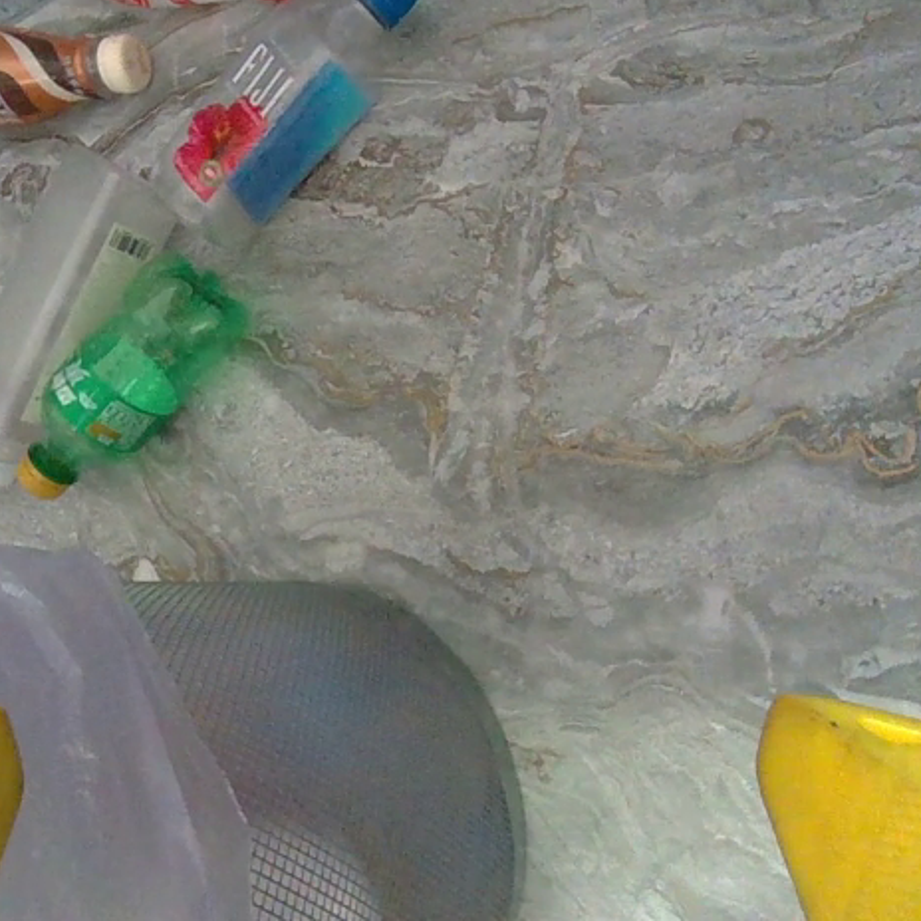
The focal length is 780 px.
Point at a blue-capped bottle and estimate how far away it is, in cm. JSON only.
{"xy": [292, 96], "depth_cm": 37.1}
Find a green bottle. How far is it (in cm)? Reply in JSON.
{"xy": [130, 376], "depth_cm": 39.8}
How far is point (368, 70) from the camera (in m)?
0.409
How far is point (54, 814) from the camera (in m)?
0.129
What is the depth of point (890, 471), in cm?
28.2
